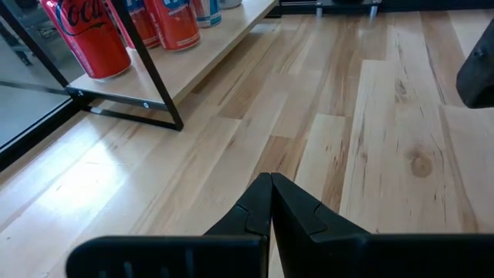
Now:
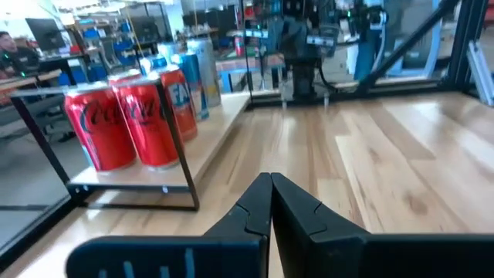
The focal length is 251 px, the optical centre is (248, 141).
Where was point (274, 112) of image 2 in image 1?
[305, 20]
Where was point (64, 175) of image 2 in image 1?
[61, 78]
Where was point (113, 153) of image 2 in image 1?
[101, 59]
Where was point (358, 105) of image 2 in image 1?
[416, 18]
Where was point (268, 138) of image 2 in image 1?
[283, 54]
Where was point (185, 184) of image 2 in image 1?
[163, 103]
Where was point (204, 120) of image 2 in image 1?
[214, 25]
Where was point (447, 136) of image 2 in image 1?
out of view
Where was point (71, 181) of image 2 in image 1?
[69, 85]
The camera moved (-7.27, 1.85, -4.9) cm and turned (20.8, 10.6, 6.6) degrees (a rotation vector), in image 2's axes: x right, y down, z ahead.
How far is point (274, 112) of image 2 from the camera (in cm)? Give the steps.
Same point in image 1: (305, 20)
Lens distortion: small
Without the rotation = (305, 20) rotated by (-20.8, -10.6, -6.6) degrees = (246, 118)
Disparity in x = 246 - 274 = -28 px
Pixels from centre = 246 - 248 = -2 px
Depth = (focal length * move right - pixels from centre * move ahead) / disparity = (251 * (-7.27) - (-2) * (-4.9)) / (-28) = (-1824.77 - 9.8) / (-28) = -1834.57 / (-28) = 65.5 cm
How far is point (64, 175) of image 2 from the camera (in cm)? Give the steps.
Same point in image 1: (61, 78)
Lens distortion: small
Without the rotation = (61, 78) rotated by (-20.8, -10.6, -6.6) degrees = (-23, 196)
Disparity in x = -23 - 64 = -87 px
Pixels from centre = -23 - 248 = -271 px
Depth = (focal length * move right - pixels from centre * move ahead) / disparity = (251 * (-7.27) - (-271) * (-4.9)) / (-87) = (-1824.77 - 1327.9) / (-87) = -3152.67 / (-87) = 36.2 cm
